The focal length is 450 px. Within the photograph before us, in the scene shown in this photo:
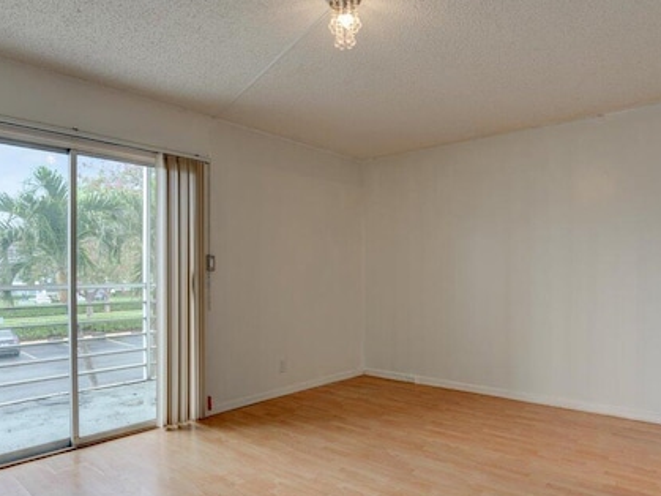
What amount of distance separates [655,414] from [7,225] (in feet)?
17.9

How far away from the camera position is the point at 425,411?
4207 mm

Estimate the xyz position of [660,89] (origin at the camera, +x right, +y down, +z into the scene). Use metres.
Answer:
(2.62, -1.25, 3.76)

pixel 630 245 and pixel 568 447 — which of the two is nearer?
pixel 568 447

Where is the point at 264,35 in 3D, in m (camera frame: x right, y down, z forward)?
(-0.42, -1.31, 2.88)

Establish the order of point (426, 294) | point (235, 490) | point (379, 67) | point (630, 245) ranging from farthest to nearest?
point (426, 294), point (630, 245), point (379, 67), point (235, 490)

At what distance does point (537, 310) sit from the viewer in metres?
4.61

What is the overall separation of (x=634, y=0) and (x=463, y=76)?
113 centimetres

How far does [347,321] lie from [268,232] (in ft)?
5.46

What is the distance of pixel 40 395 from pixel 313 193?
3.34 meters

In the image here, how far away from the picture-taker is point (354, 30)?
2.63 meters

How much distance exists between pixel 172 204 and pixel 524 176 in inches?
136

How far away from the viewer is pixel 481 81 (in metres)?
3.57

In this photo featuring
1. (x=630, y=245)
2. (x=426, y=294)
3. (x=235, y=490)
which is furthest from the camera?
(x=426, y=294)

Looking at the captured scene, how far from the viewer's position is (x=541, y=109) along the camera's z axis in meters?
4.19

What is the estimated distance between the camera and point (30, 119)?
316 centimetres

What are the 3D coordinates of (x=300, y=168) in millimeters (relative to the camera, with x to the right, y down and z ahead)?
(-347, -891, 5199)

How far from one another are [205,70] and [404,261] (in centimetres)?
324

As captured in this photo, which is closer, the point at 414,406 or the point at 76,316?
the point at 76,316

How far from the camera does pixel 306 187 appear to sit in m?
5.26

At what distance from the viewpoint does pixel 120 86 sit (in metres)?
3.57

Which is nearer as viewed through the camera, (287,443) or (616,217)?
(287,443)

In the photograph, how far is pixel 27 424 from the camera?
11.6 feet
